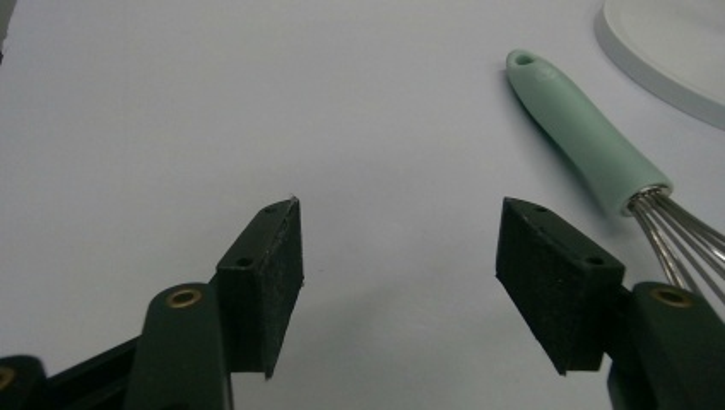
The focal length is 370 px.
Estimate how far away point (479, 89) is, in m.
0.22
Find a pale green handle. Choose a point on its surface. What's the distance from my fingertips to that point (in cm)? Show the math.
Where the fingertips would meet: pixel (394, 229), depth ≈ 11.4 cm
Pale green handle: pixel (618, 171), depth ≈ 15.1 cm
Forward = object depth − fingertip depth = 15.1 − 11.4 = 3.7 cm
Right of the fingertips ≈ 9.5 cm
Down from the fingertips ≈ -2.1 cm
Total distance = √(forward² + right² + down²) = √(3.7² + 9.5² + (-2.1)²) = 10.4 cm
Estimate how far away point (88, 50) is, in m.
0.23
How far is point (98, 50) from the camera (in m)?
0.23
